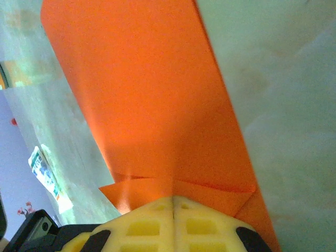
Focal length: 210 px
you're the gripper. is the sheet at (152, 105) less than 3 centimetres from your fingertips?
no
